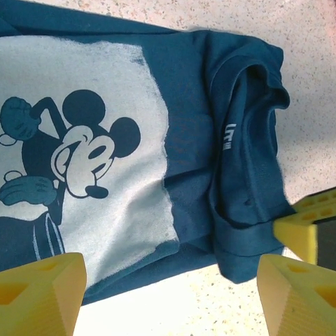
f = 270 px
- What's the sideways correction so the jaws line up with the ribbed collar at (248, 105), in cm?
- 6.5 centimetres to the right
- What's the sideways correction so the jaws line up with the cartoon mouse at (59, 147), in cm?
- 6.9 centimetres to the left
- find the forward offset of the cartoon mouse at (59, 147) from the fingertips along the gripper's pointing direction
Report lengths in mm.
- 85 millimetres
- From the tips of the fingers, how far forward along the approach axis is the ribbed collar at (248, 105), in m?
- 0.167 metres
